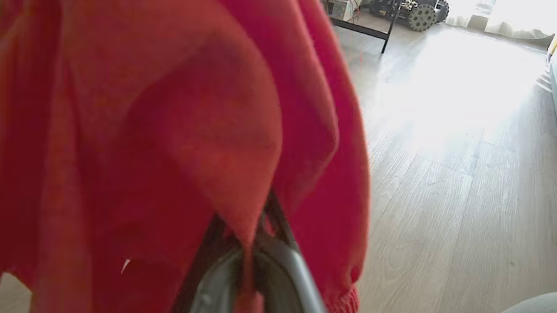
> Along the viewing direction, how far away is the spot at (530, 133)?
1.58 m.
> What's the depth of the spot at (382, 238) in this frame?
0.91 m.
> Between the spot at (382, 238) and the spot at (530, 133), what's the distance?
1.09 m.
